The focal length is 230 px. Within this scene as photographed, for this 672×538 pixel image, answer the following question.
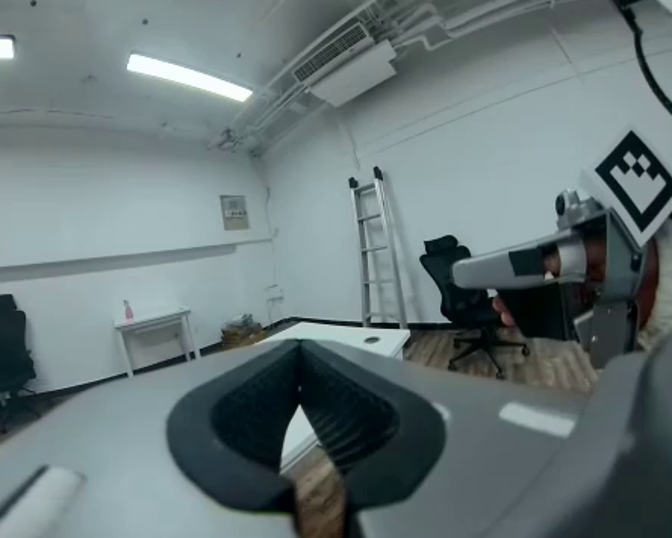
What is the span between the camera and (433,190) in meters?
2.113

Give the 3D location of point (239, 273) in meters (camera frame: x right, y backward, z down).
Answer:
(-1.314, -2.976, 0.087)

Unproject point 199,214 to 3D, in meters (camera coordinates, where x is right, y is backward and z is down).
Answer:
(-1.717, -2.491, -0.659)

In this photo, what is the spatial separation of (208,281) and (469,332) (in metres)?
2.951

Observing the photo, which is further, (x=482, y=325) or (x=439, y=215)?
(x=439, y=215)

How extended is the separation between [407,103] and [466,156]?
829 mm

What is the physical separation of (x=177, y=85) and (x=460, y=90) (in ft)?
9.543

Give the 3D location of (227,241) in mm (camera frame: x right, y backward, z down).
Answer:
(-1441, -2815, -342)

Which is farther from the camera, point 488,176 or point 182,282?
point 182,282

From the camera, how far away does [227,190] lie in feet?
9.273

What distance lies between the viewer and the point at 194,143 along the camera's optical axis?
7.856 feet

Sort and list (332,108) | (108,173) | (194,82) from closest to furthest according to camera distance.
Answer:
1. (194,82)
2. (108,173)
3. (332,108)

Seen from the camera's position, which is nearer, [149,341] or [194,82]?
[194,82]

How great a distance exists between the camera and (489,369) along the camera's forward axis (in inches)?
58.68

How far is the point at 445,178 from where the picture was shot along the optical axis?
2027 millimetres

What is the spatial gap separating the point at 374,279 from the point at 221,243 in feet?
6.508

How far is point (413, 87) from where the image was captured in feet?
6.311

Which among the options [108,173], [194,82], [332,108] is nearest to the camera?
[194,82]

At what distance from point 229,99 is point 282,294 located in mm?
2839

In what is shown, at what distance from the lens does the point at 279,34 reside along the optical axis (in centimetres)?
147.5

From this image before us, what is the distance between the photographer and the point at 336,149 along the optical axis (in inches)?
100.19

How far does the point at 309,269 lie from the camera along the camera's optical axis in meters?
3.114

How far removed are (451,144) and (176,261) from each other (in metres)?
3.227
